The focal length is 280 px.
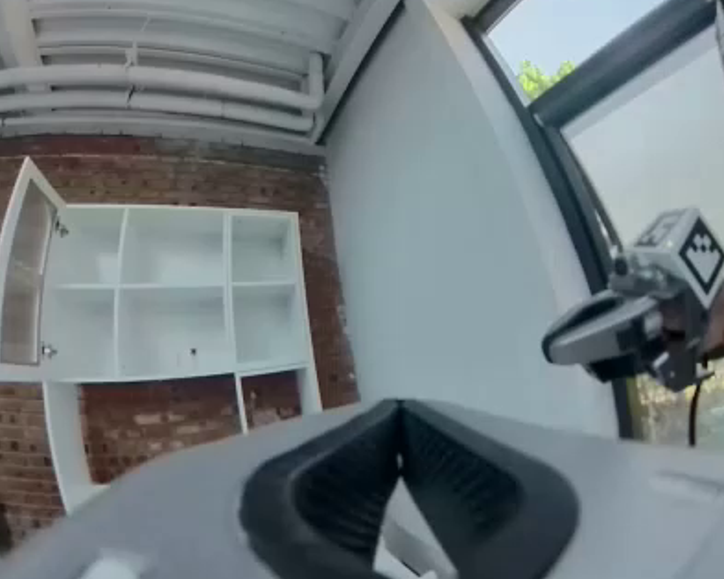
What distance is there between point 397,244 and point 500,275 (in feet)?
1.65

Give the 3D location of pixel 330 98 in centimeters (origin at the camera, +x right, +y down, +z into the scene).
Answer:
(-21.0, -115.9, 147.3)

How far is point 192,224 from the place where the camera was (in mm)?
1142

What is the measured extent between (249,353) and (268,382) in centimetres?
18.1

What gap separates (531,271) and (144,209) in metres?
1.37

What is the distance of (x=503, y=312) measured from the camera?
0.70m

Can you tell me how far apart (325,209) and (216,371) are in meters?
1.14

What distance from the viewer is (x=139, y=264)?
3.589 ft

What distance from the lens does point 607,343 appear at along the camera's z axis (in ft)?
0.63

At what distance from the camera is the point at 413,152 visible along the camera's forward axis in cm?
99.2

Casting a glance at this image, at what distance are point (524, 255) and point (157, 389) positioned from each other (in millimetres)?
1492

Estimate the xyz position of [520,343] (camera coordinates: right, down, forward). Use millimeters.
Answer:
(412, 150, 661)

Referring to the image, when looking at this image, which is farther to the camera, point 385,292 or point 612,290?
point 385,292

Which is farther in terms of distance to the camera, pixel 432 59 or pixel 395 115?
pixel 395 115

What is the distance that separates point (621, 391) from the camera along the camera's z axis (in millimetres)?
597

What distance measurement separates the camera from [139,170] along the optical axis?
123.7cm

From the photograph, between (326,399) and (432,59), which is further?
(326,399)

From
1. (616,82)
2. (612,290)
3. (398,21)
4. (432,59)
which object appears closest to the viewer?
(612,290)

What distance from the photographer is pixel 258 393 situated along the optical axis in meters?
1.28

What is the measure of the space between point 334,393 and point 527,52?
1846 millimetres

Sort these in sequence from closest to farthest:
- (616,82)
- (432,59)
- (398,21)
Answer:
(616,82) < (432,59) < (398,21)

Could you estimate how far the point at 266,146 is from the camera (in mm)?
1622

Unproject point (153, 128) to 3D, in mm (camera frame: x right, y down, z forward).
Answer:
(-1222, -893, 1259)
